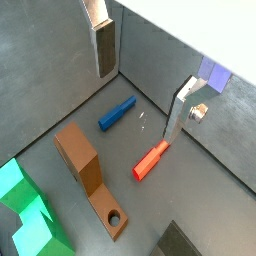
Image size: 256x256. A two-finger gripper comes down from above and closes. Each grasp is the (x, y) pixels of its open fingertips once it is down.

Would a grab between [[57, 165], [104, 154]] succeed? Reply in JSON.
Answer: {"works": true}

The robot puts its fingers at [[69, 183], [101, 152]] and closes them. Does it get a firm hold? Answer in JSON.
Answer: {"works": true}

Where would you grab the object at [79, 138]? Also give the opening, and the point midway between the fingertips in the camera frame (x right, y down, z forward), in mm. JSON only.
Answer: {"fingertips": [[76, 193], [106, 161]], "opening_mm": 53, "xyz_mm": [-47, 51, 225]}

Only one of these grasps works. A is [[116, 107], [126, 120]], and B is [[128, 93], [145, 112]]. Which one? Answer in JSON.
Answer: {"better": "A", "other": "off_balance"}

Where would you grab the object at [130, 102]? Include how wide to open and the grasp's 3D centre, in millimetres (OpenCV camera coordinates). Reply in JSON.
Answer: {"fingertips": [[106, 109], [134, 117]], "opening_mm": 69, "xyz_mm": [-11, -28, 369]}

